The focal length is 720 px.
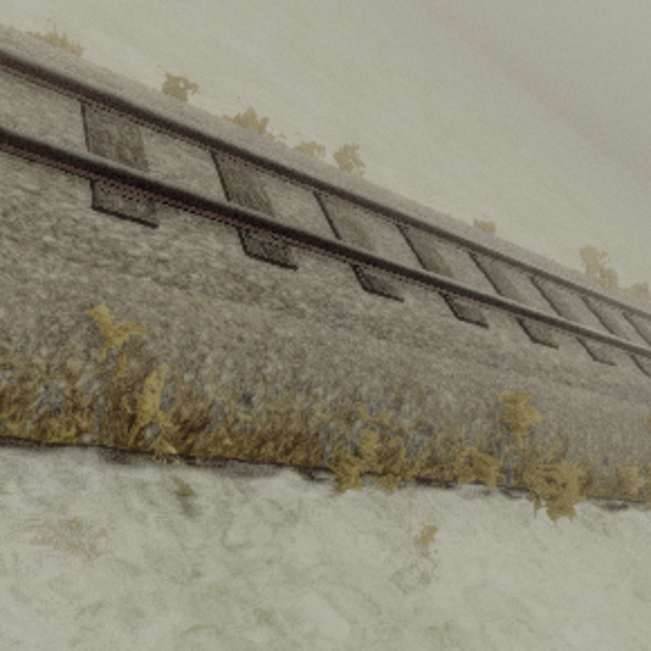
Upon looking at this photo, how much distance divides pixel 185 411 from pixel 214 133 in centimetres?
443

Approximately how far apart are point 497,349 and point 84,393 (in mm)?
4921

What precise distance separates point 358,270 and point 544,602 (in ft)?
13.0

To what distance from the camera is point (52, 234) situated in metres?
5.98

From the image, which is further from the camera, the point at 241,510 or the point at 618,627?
the point at 618,627

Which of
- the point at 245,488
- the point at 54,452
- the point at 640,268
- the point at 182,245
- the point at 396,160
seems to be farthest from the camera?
the point at 640,268

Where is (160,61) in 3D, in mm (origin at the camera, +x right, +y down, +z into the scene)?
(-3069, -5096, 14043)

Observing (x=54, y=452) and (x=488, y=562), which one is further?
(x=488, y=562)

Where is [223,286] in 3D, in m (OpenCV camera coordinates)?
(-0.85, -0.39, 6.71)

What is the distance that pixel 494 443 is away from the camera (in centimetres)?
771

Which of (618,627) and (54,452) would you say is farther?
(618,627)

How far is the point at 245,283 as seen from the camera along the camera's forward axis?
22.5 ft

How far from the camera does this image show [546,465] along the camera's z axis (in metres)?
7.70

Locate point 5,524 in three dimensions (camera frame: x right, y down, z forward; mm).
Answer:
(-1972, 1216, 5393)

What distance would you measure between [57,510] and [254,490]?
150cm

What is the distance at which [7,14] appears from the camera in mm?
11943

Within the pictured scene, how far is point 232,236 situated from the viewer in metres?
7.28

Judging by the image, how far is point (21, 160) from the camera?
21.0 feet

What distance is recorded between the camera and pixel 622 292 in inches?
594

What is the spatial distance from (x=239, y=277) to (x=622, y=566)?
582 cm

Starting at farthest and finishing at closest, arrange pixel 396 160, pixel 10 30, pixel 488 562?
pixel 396 160 → pixel 10 30 → pixel 488 562

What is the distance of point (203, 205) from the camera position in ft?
23.5
